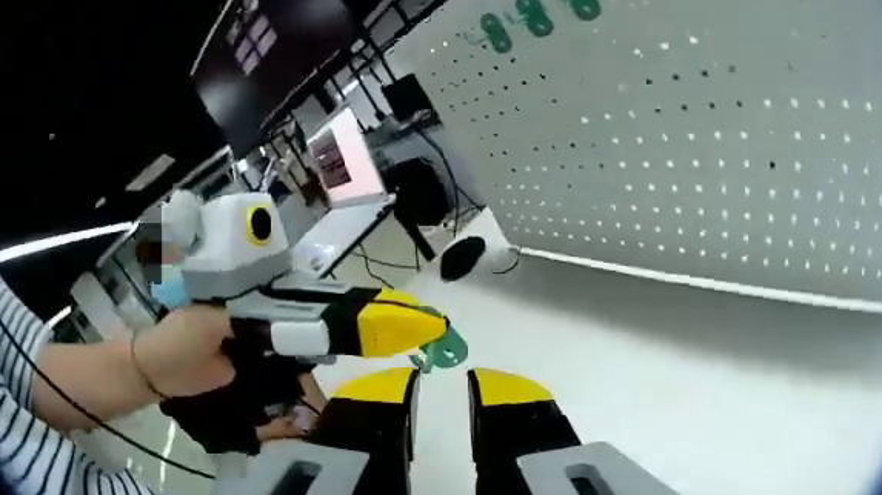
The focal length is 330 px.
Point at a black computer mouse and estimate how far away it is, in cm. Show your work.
Location: (461, 257)
Opposite edges: (442, 276), (480, 238)
Size in the image = √((480 − 442)² + (276 − 238)²) = 54 px
True size ≈ 9.9 cm
Depth = focal length × true size ÷ size in the image = 330 × 9.9 ÷ 54 = 60.5 cm
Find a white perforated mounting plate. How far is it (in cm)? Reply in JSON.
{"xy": [687, 152], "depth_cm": 21.7}
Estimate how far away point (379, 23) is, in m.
4.318
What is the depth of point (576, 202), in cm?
36.2
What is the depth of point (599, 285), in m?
0.371
